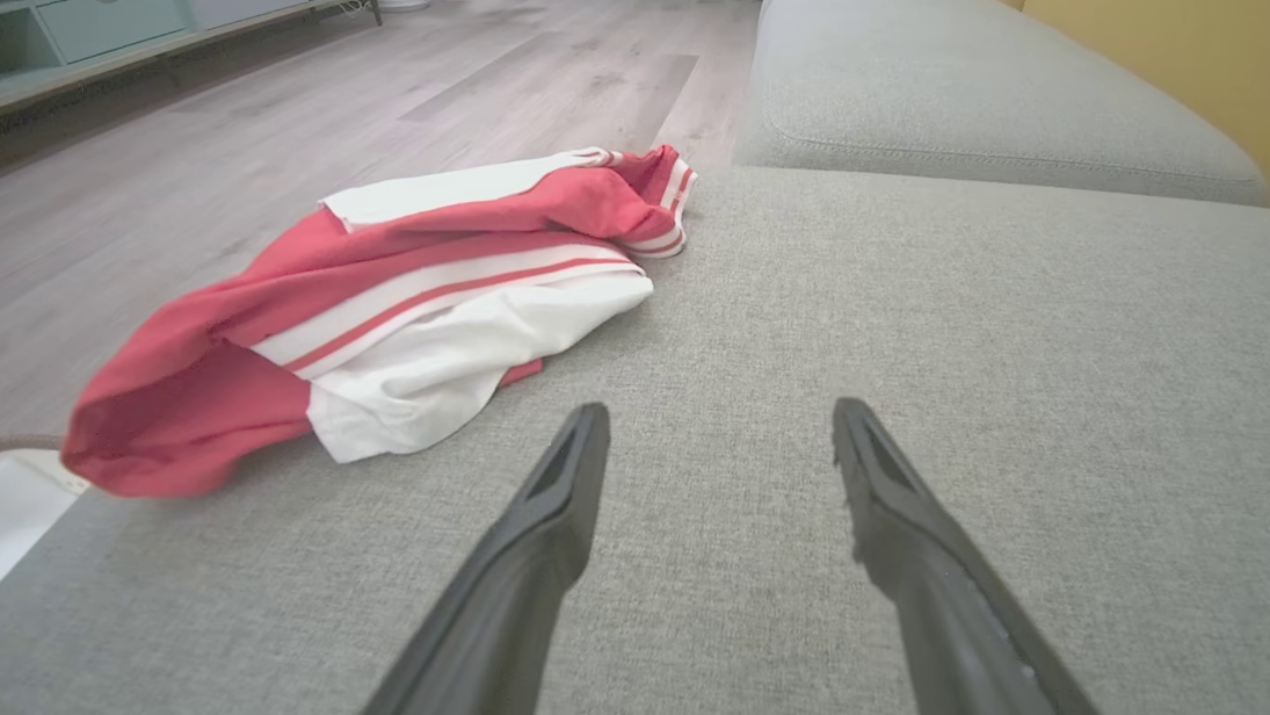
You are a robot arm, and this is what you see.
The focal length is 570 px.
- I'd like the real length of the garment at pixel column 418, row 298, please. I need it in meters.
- 0.245m or so.
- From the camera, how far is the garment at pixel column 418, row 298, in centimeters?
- I'd estimate 20.3cm.
